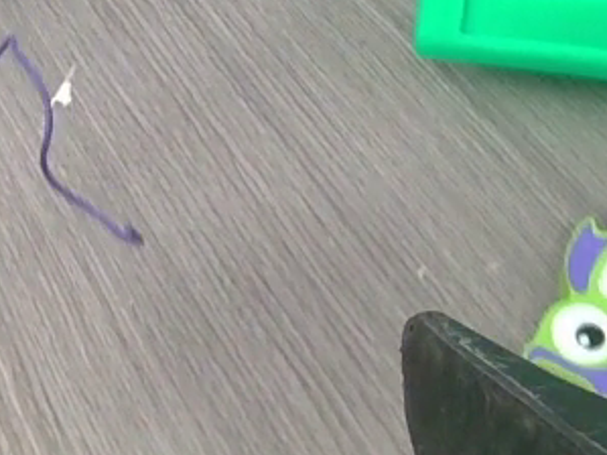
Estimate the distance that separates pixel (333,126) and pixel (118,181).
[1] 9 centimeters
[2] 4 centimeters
[1] 9 centimeters
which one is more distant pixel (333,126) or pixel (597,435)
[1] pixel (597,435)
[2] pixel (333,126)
[2] pixel (333,126)
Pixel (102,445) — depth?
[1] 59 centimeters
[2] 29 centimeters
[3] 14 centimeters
[2] 29 centimeters
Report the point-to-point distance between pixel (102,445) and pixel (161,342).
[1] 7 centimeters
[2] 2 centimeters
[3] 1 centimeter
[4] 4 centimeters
[4] 4 centimeters
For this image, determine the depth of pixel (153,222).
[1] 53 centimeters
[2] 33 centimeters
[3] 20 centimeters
[2] 33 centimeters
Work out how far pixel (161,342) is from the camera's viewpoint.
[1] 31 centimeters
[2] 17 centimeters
[1] 31 centimeters
